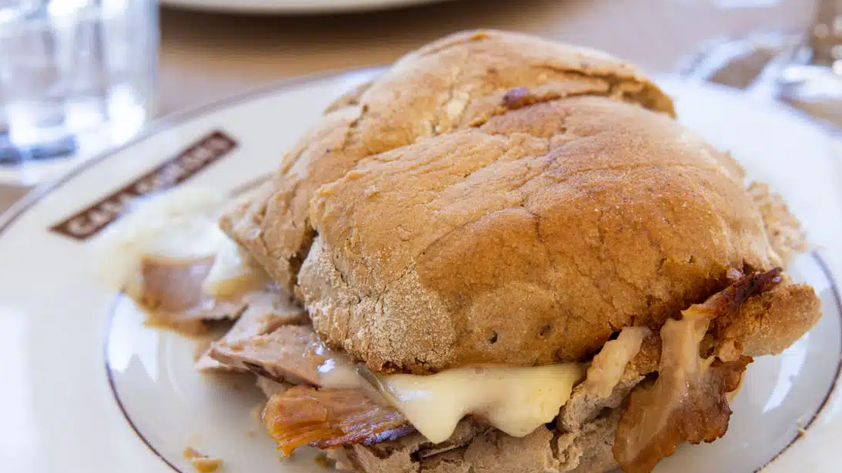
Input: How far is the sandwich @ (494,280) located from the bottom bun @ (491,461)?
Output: Roughly 3.4 cm
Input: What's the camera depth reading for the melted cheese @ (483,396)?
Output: Roughly 30.6 cm
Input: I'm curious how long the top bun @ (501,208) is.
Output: Roughly 10.4 cm
